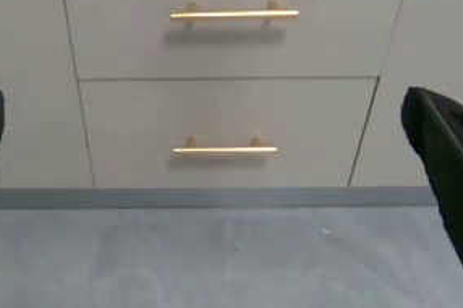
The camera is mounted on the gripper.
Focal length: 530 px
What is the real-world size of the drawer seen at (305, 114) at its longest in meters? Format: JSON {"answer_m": 0.384}
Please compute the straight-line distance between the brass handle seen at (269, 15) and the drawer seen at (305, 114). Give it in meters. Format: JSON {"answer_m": 0.172}
